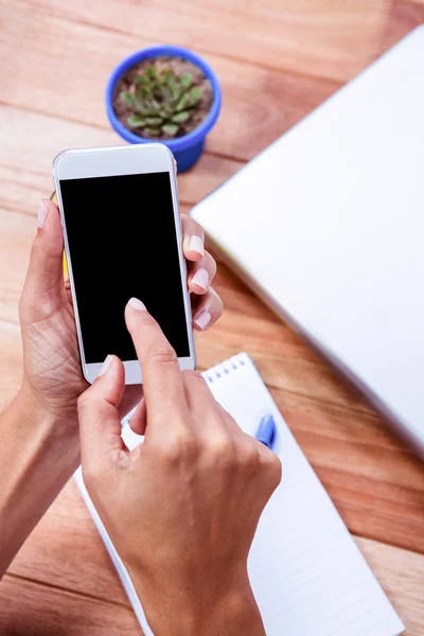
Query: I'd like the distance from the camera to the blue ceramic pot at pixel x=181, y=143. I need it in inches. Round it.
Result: about 23 in
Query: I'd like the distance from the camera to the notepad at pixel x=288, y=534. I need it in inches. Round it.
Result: about 23 in
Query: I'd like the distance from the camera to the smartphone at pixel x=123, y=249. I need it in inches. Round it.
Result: about 21 in
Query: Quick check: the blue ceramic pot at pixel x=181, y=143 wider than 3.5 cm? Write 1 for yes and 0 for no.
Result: 1
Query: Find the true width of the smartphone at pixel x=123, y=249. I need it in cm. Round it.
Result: about 7 cm
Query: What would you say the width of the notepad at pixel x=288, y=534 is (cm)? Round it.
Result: about 14 cm
